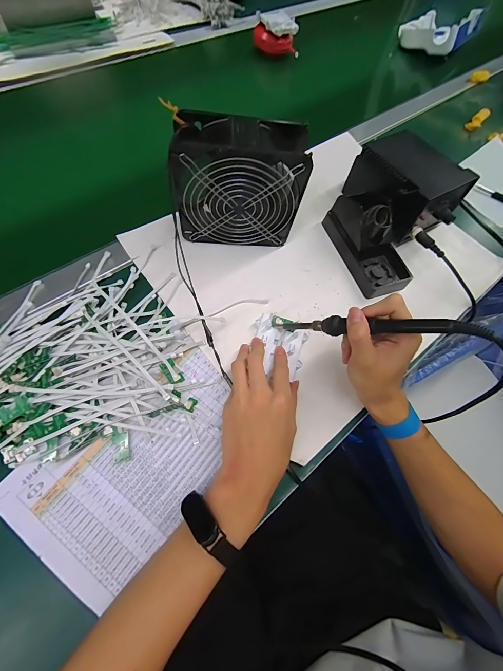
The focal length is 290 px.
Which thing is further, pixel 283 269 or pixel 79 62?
pixel 79 62

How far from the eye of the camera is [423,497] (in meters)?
0.333

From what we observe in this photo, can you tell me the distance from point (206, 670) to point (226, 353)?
398 mm

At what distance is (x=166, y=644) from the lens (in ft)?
0.707

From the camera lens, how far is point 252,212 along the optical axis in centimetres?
36.6

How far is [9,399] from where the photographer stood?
0.953 feet

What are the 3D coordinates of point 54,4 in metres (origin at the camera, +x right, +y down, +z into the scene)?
(-0.373, -0.626, 0.545)

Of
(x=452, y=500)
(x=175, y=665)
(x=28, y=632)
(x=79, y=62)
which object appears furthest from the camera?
(x=79, y=62)

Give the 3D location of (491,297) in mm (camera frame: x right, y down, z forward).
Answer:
(895, -140, 1072)

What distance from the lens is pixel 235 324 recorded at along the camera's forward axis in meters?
0.377

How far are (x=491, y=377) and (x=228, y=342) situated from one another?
72.5 cm

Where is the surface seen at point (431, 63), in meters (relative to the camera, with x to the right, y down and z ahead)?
(0.455, -0.686, 0.727)

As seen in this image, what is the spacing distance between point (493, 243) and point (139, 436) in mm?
592

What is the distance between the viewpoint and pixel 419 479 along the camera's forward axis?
12.98 inches

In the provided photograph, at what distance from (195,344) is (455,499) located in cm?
34.4

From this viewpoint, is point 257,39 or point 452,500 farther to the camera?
point 257,39

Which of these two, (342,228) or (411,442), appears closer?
(411,442)

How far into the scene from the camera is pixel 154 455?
306 millimetres

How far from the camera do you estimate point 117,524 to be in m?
0.278

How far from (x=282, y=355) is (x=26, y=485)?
291 mm

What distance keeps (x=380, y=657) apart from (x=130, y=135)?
4.172 feet

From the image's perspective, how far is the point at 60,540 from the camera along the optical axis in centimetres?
26.7

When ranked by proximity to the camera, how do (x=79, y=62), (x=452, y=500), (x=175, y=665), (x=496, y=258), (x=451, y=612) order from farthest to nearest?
(x=451, y=612)
(x=79, y=62)
(x=496, y=258)
(x=175, y=665)
(x=452, y=500)
